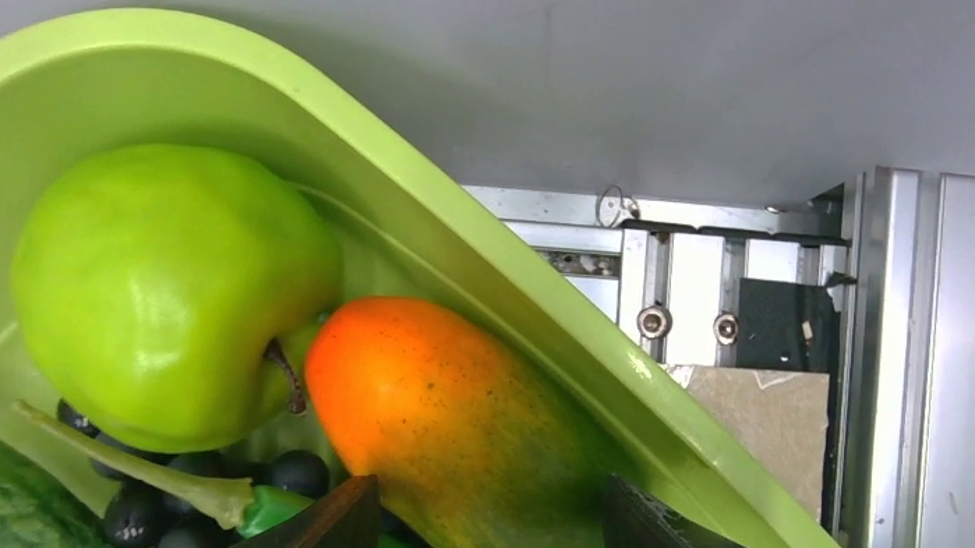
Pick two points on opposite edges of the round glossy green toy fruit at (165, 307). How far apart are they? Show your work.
True size ≈ 7.3 cm
Endpoints: (119, 439), (220, 151)
Size in the image = sqrt((220 - 119)^2 + (439 - 151)^2) = 305 px
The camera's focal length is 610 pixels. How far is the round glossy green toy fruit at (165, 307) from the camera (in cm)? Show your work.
Distance from the camera = focal length * true size / size in the image = 610 * 7.3 / 305 = 14.6 cm
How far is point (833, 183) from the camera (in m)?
0.227
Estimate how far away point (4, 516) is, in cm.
16.2
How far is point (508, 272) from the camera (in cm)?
13.0
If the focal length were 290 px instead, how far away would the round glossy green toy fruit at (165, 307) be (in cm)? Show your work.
Distance from the camera = focal length * true size / size in the image = 290 * 7.3 / 305 = 6.9 cm
